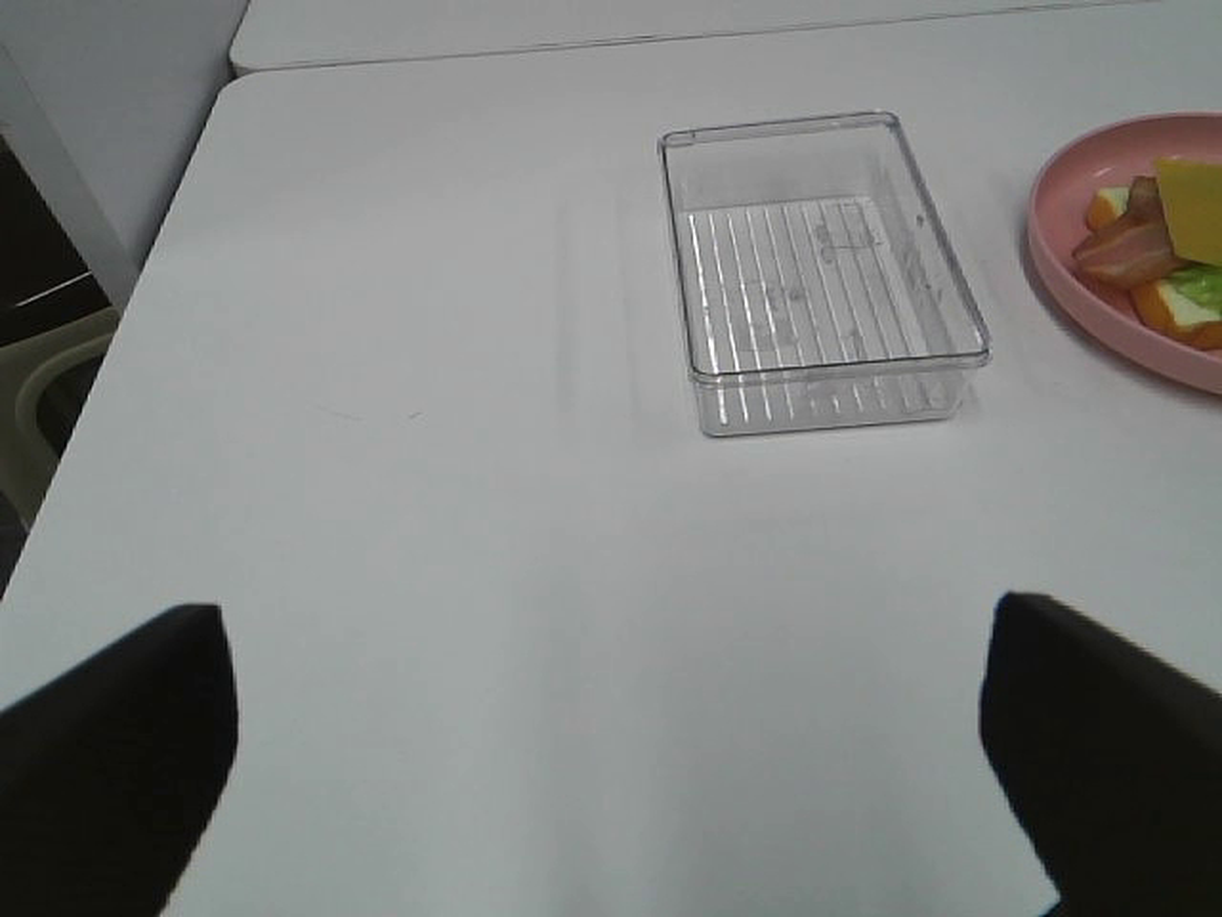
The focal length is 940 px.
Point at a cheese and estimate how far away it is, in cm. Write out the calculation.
Location: (1190, 186)
Endpoints: (1188, 161), (1188, 258)
Span in the image = 258 - 161 = 97 px
Physical span ≈ 4.6 cm
Distance = focal length · physical span / span in the image = 940 · 4.6 / 97 = 44.6 cm
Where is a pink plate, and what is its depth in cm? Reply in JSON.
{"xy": [1114, 153], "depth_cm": 54.6}
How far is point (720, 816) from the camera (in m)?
0.341
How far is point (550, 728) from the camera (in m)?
0.367
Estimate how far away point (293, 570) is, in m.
0.421
